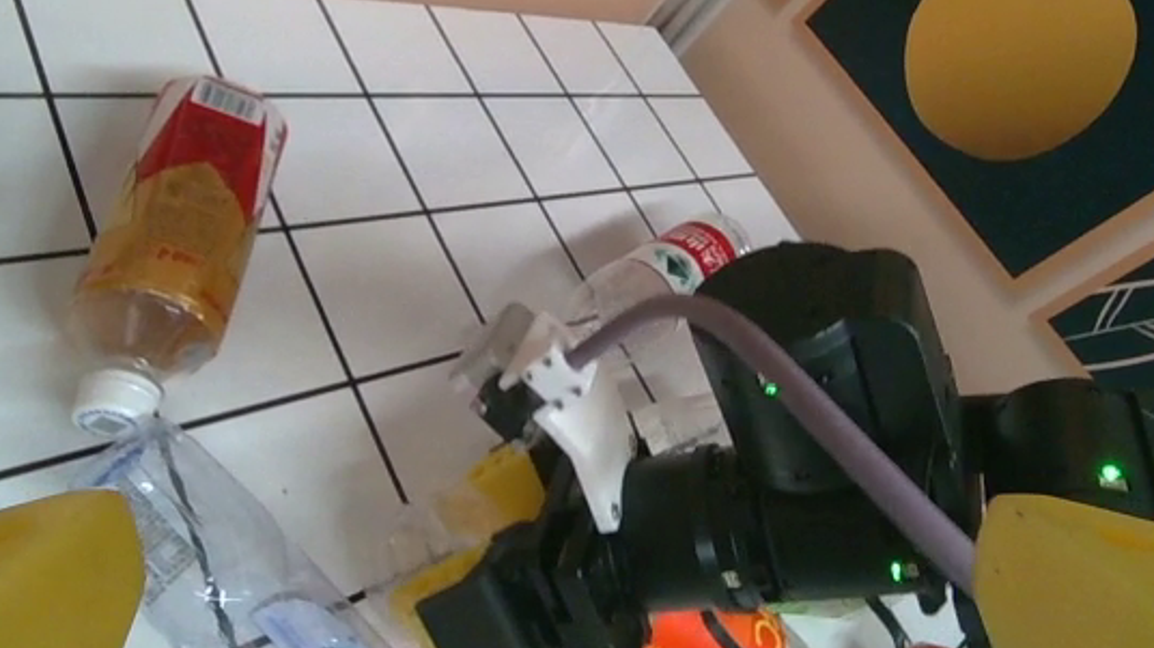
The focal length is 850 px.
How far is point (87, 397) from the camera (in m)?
0.334
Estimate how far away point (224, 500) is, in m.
0.376
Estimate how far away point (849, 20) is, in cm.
80.9
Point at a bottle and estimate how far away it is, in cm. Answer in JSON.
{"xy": [164, 272], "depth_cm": 35.6}
